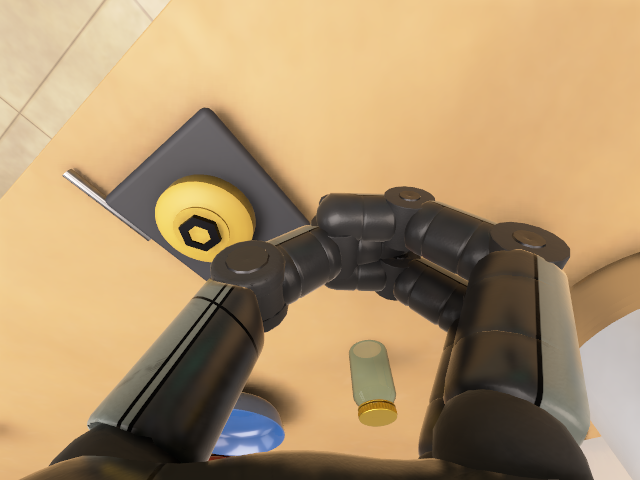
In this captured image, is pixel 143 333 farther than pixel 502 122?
Yes

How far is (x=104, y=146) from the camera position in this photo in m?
0.257

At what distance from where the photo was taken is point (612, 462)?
0.625m

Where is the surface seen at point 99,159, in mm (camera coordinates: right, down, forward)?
(-200, -73, 264)

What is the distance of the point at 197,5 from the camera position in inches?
7.95

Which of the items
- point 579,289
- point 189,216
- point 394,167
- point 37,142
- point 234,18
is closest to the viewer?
point 234,18

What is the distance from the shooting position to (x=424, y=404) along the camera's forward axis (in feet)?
1.754

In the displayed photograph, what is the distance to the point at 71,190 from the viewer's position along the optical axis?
0.923ft

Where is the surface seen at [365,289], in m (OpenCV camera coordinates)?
(0.017, 0.018, 0.107)

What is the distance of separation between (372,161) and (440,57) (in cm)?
9.2

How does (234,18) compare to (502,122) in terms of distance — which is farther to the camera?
(502,122)

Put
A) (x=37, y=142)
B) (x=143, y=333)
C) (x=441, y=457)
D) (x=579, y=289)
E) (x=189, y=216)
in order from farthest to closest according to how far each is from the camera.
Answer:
(x=37, y=142), (x=143, y=333), (x=579, y=289), (x=189, y=216), (x=441, y=457)

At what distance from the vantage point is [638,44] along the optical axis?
21.8cm

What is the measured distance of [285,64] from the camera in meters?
0.223

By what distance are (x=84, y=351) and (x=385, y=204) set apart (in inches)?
20.91

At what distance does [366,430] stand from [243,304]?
655 mm

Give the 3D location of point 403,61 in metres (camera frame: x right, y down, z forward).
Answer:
(0.064, -0.136, 0.222)

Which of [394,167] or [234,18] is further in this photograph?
[394,167]

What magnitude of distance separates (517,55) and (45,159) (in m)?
0.406

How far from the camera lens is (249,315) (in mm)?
69

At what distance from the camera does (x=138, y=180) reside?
254 mm

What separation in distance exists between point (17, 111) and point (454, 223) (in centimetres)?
152.0

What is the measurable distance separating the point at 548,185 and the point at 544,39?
130 millimetres
